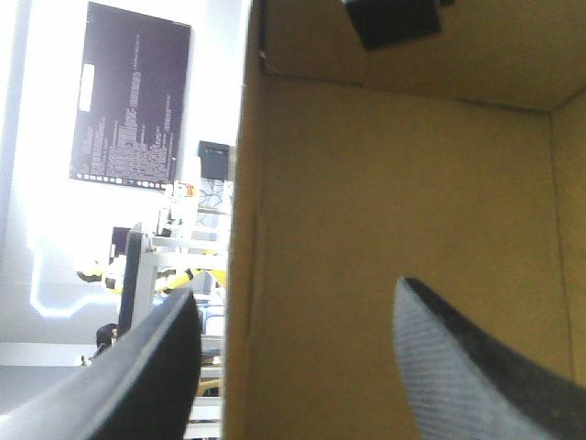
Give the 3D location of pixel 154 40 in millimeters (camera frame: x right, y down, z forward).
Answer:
(-1116, -1296, 3771)

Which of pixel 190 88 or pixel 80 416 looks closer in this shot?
pixel 80 416

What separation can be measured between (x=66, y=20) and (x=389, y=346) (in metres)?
4.284

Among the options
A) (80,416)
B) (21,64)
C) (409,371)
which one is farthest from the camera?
(21,64)

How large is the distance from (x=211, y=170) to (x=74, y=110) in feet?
4.024

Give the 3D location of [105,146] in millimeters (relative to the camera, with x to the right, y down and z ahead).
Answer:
(-1492, -416, 3704)

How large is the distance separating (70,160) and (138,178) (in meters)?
0.547

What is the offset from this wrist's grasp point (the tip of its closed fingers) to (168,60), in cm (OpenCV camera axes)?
(-100.6, -117.9, 368.0)

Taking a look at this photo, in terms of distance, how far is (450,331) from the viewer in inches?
3.48

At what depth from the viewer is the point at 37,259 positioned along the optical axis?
12.121 ft

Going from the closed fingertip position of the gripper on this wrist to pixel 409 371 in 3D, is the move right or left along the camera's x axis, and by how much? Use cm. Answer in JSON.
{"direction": "right", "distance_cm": 2.6}

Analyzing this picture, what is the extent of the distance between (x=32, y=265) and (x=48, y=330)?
545mm

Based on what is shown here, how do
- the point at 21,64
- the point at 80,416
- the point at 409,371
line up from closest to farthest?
the point at 80,416
the point at 409,371
the point at 21,64

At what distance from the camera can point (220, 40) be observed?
3977 millimetres

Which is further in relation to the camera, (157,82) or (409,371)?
(157,82)

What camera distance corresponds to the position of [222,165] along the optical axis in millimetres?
3751

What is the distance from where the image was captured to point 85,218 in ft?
12.310

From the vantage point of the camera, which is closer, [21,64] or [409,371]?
[409,371]

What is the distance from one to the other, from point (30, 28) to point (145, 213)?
1738 millimetres

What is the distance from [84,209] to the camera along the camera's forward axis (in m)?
3.752

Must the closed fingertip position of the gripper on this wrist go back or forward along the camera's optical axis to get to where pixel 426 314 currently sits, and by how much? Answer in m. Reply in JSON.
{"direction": "back", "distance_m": 0.025}

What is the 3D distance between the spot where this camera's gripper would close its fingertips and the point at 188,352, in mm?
29

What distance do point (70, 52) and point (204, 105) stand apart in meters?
1.146

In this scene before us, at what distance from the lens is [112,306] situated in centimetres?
377.4

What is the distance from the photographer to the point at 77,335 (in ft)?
12.256

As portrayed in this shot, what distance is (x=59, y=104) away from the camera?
372.5 centimetres

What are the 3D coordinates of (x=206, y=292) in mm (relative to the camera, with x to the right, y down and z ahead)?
(-655, 755, 3584)
